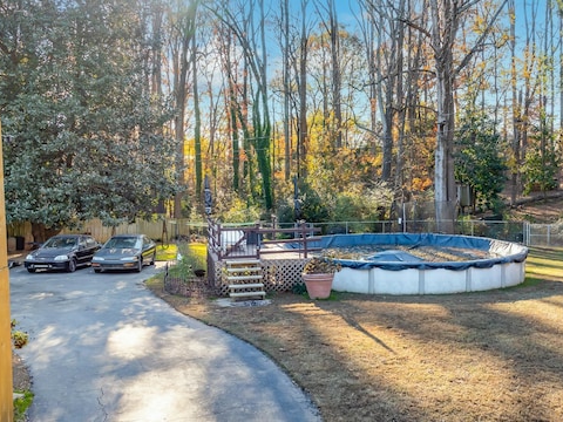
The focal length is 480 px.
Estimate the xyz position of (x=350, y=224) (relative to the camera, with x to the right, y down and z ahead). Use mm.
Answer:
(3343, 656, 23197)

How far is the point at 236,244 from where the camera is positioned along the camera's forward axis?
41.1ft

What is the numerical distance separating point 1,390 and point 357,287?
28.5 ft

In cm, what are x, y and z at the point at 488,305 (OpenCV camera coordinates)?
(439, 200, 996)

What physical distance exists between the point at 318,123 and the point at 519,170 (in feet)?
58.9

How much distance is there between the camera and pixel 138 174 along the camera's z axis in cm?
1908

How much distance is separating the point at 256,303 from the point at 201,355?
3650 mm

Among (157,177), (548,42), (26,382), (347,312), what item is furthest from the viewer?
(548,42)

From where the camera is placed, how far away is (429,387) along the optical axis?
18.0ft

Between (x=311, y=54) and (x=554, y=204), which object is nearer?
(x=554, y=204)

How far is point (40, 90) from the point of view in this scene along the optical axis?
58.7ft

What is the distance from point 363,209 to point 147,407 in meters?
19.6

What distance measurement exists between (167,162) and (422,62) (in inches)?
740

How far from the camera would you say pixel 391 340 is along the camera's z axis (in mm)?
7474

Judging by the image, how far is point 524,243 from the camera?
2368 centimetres

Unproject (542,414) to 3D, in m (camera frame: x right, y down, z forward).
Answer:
(2.63, 2.05, 4.70)

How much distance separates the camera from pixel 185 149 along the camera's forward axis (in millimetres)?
45127

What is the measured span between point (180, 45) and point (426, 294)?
100ft

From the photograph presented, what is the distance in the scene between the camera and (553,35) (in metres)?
38.1

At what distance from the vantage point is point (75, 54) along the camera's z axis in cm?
1848

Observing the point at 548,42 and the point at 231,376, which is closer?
the point at 231,376

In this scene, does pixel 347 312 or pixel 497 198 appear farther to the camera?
pixel 497 198

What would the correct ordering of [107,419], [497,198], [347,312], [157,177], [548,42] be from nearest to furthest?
[107,419]
[347,312]
[157,177]
[497,198]
[548,42]
